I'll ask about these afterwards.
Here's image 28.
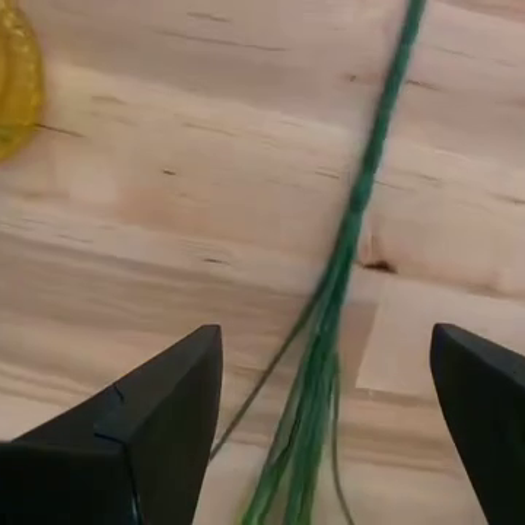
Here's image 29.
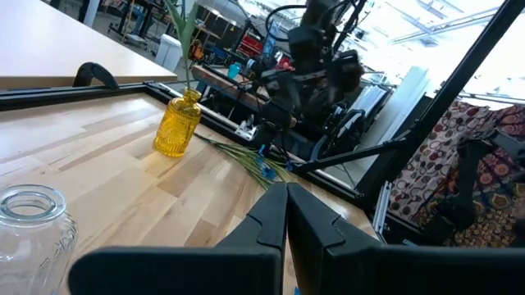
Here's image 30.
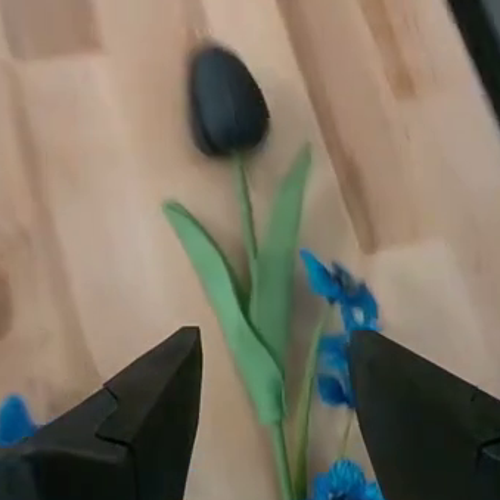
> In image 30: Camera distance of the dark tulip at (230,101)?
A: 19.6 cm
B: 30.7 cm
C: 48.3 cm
A: 19.6 cm
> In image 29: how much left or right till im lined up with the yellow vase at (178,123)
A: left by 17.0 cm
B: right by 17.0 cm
A: left by 17.0 cm
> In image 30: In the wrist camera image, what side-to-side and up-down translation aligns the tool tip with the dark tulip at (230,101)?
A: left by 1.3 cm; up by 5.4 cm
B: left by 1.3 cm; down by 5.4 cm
A: left by 1.3 cm; up by 5.4 cm
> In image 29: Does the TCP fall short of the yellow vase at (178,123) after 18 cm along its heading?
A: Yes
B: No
A: Yes
